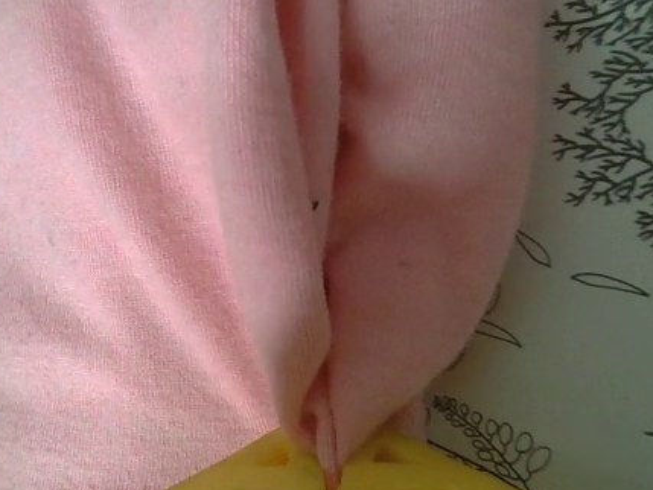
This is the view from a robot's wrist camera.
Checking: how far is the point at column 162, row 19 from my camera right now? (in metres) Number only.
0.100
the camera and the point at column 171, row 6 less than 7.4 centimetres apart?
no
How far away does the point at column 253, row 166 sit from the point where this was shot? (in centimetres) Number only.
8.2
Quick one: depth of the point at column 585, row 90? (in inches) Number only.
3.3
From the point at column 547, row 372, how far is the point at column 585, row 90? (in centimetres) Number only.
4.1
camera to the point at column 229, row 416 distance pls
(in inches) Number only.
4.4
